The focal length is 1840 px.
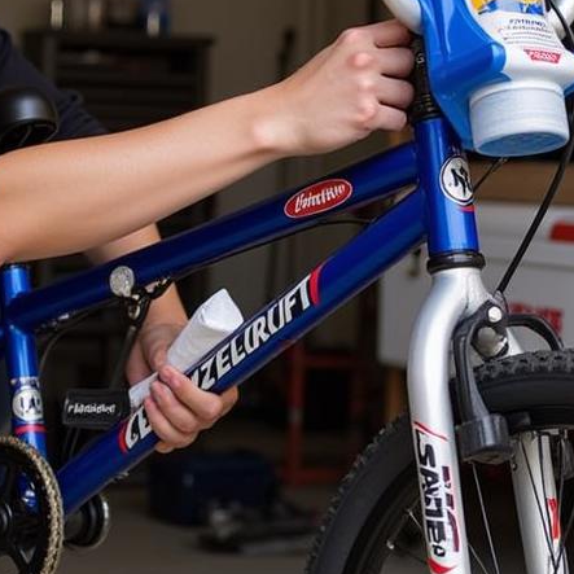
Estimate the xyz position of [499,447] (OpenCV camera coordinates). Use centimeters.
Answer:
(17, 13, 152)

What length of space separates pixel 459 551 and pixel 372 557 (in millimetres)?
120

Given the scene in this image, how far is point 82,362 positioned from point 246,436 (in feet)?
2.41

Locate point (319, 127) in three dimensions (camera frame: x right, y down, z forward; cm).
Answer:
(3, -13, 153)

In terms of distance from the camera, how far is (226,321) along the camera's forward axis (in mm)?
1741

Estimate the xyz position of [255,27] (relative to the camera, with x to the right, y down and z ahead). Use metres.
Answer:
(-0.12, -0.96, 6.80)

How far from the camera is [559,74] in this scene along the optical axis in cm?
145

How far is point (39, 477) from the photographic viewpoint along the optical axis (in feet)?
6.16

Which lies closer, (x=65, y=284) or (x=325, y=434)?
(x=65, y=284)

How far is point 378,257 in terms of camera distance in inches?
63.3

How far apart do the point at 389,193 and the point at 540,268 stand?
1792 millimetres

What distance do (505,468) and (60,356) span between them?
15.6 feet

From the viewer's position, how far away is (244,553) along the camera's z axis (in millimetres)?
3747

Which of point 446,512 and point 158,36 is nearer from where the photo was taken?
point 446,512

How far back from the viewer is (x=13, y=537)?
75.4 inches

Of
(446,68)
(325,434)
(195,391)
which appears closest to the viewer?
(446,68)

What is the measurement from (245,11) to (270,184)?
694 millimetres

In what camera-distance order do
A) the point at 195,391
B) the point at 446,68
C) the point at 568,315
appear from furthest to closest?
1. the point at 568,315
2. the point at 195,391
3. the point at 446,68

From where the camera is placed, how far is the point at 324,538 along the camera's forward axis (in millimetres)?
1653

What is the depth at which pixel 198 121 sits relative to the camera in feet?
5.19

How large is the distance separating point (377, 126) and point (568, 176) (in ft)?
7.10

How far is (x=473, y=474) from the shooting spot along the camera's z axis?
5.48ft

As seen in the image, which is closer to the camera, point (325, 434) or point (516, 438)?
point (516, 438)
